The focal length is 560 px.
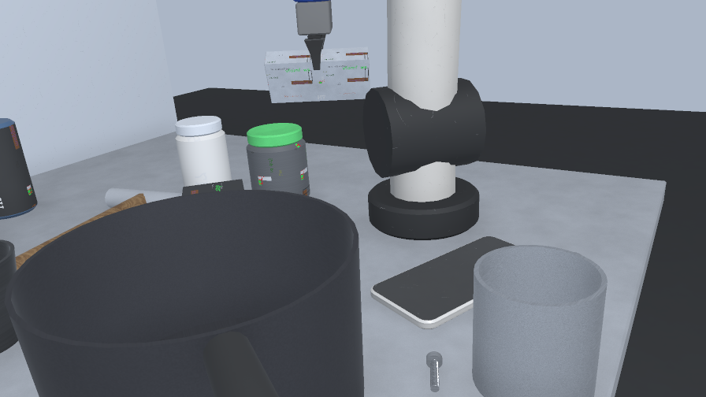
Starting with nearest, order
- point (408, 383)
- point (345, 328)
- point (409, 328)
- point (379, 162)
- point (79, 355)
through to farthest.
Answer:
point (79, 355), point (345, 328), point (408, 383), point (409, 328), point (379, 162)

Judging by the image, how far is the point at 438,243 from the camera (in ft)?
1.903

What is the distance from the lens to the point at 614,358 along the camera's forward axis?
392 millimetres

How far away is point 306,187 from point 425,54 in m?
0.253

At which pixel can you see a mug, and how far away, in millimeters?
(536,332), 321 millimeters

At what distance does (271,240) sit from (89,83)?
0.730m

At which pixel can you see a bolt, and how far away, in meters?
(434, 367), 0.382 meters

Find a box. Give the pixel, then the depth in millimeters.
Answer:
(321, 83), 1024 millimeters

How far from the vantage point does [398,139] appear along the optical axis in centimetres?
55.1

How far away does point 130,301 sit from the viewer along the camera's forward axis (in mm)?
417

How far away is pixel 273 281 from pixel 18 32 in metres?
0.714

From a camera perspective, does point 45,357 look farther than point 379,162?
No

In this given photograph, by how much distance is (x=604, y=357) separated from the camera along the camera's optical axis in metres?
0.394

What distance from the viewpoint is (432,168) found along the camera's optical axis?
0.585 meters

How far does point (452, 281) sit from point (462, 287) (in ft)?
0.043

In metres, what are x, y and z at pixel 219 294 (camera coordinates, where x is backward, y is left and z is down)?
(-0.454, 0.109, 0.078)

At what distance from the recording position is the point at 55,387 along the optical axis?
10.56 inches

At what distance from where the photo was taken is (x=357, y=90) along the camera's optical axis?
1.036 metres

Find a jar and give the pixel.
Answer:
[278, 158]

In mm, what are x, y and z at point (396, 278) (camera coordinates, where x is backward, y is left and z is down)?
(-501, -39, 72)

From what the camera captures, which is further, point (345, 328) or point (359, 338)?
point (359, 338)
